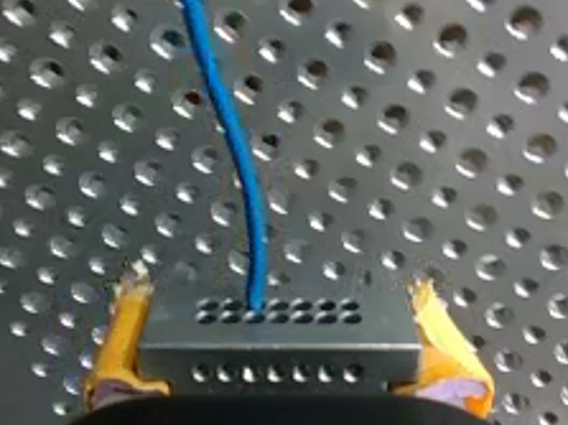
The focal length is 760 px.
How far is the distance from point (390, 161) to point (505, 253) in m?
0.050

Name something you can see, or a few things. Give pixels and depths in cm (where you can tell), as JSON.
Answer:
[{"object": "table", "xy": [548, 138], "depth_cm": 23.6}, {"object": "blue cable", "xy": [233, 125]}]

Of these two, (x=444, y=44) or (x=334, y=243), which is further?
(x=334, y=243)

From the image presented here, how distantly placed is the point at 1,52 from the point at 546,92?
6.51 inches

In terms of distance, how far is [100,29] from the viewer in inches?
8.99

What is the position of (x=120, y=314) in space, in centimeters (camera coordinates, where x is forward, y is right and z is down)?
(12.5, -2.7, 1.7)

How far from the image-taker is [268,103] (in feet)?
0.771

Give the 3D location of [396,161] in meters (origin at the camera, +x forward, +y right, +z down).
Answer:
(0.241, 0.035, -0.016)

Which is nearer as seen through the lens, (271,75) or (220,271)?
(271,75)

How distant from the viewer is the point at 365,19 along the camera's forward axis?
221mm

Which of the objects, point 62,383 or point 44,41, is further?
point 62,383

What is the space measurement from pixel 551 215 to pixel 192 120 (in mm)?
118

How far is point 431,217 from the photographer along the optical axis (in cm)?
25.0

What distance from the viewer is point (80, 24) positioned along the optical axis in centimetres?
22.8

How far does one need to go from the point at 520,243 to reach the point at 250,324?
159 mm

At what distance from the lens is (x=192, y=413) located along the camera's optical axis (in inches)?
3.25

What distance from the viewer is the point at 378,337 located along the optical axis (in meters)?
0.113

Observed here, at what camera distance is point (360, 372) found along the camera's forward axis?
0.372 feet
